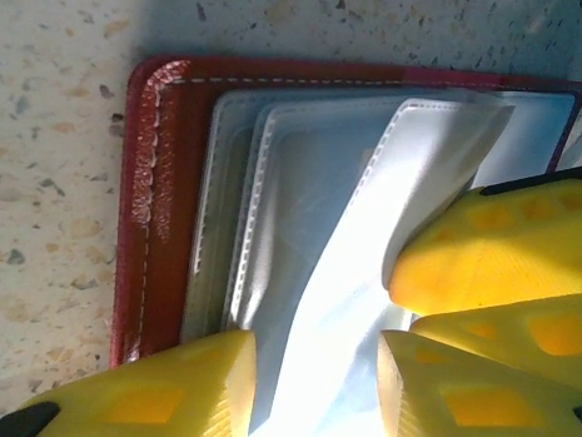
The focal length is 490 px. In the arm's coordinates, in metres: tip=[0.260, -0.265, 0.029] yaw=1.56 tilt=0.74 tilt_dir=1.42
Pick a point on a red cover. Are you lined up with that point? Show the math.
Red cover: at (173, 92)
Spot straight below the gripper: (273, 316)
Offset right in the picture ~ -0.013 m
Offset up in the picture ~ 0.052 m
Picture right, in the arm's axes = (cos(yaw), sin(yaw)) = (cos(1.56), sin(1.56)) = (0.011, 1.000)
Picture up, in the arm's axes = (-sin(yaw), cos(yaw)) = (-1.000, 0.011)
Move = offset right * picture right + offset up * picture up = -0.013 * (0.011, 1.000) + 0.052 * (-1.000, 0.011) = (-0.052, -0.012) m
New position = tip + move = (0.260, -0.265) + (-0.052, -0.012) = (0.208, -0.277) m
Distance to move = sqrt((-0.052)**2 + (-0.012)**2) = 0.053 m
Lined up (within 0.02 m)? 0.053 >= 0.02, so no
